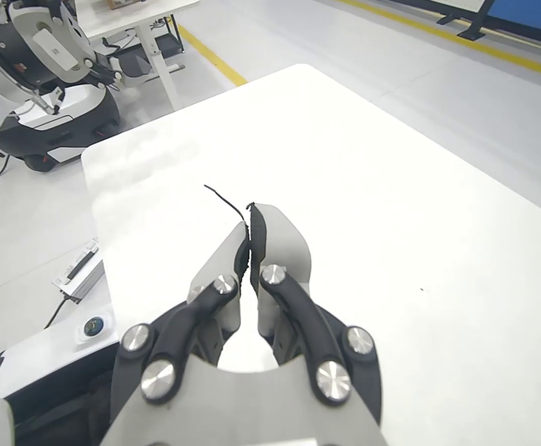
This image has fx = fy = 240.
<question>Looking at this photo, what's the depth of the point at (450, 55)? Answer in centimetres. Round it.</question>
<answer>171 centimetres</answer>
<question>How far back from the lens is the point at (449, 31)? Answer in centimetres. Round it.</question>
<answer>186 centimetres</answer>
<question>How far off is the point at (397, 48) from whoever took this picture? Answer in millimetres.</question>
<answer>1796 millimetres</answer>
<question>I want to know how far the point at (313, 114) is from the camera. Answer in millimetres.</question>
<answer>485 millimetres</answer>
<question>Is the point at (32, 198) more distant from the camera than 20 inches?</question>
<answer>Yes</answer>
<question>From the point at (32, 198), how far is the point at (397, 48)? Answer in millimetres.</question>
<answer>2780 millimetres</answer>
